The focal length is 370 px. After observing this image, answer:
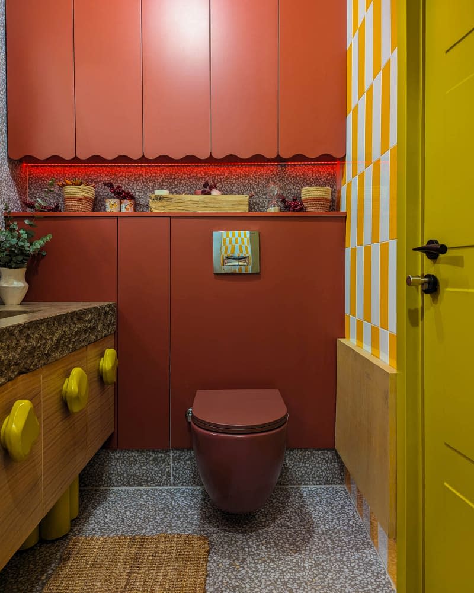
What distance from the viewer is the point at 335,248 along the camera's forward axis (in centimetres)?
186

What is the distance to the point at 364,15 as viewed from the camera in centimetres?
160

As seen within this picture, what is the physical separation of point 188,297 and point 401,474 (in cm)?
117

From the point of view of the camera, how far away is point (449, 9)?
3.26ft

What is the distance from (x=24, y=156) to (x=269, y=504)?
2.10m

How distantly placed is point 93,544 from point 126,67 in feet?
7.06

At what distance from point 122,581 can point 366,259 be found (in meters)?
1.50

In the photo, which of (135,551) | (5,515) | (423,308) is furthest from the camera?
(135,551)

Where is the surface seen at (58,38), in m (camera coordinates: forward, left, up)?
(1.85, 0.90, 1.30)

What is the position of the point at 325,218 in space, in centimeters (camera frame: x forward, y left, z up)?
(185, -45, 39)

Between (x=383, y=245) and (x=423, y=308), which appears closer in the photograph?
(x=423, y=308)

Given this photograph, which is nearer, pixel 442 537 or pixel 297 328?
pixel 442 537

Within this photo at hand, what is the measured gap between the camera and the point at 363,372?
4.84 ft

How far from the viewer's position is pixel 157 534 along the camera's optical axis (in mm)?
1467

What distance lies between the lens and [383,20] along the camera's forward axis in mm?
1399

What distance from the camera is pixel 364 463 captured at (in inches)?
57.4

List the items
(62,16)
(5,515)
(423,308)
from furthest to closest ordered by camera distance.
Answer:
(62,16)
(423,308)
(5,515)

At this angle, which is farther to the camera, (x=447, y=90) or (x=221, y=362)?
(x=221, y=362)

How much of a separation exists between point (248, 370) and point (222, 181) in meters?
1.04

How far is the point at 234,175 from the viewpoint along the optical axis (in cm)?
205

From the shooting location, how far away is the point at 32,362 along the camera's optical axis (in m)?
1.03

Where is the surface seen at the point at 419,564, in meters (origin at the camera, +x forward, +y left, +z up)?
(1.16, -0.58, -0.85)

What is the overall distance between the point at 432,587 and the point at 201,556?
760 mm
